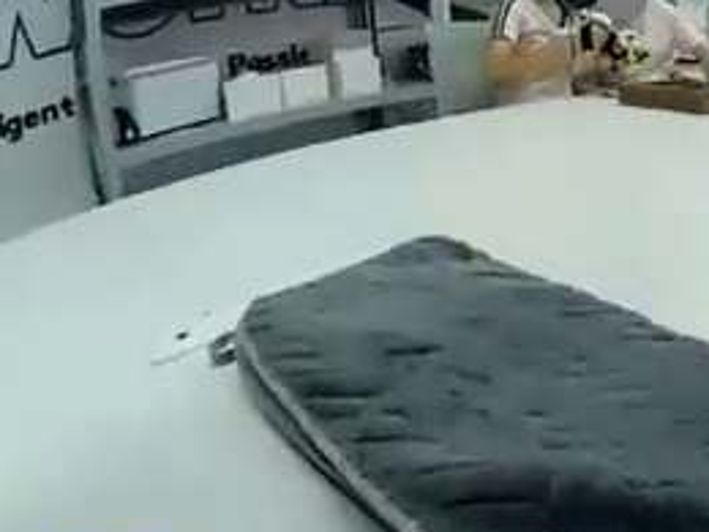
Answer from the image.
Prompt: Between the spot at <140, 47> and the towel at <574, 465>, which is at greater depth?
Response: the spot at <140, 47>

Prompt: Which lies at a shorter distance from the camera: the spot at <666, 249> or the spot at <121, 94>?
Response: the spot at <666, 249>

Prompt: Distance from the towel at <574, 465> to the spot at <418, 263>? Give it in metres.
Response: 0.23 metres

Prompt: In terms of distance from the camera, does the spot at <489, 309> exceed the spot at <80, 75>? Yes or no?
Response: no

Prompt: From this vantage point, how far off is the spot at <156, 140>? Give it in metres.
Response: 2.06 metres

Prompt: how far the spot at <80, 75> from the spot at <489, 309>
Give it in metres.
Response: 2.50 metres

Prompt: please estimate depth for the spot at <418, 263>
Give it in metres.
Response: 0.40 metres

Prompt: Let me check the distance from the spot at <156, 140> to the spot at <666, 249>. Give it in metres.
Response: 1.97 metres

